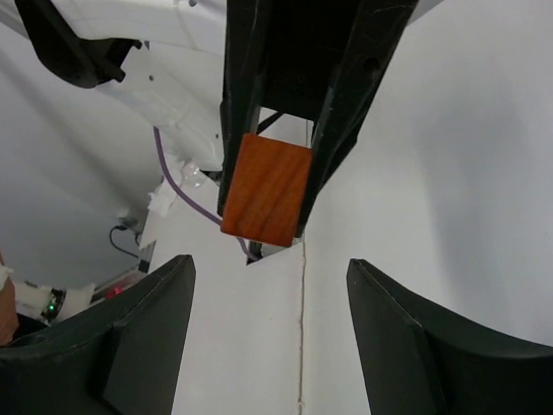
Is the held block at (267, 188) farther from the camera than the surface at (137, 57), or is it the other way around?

surface at (137, 57)

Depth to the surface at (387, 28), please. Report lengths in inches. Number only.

6.4

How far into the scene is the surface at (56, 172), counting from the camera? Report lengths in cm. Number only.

123.2

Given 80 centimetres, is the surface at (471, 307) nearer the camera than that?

Yes.

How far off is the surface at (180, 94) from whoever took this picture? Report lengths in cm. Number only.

50.4

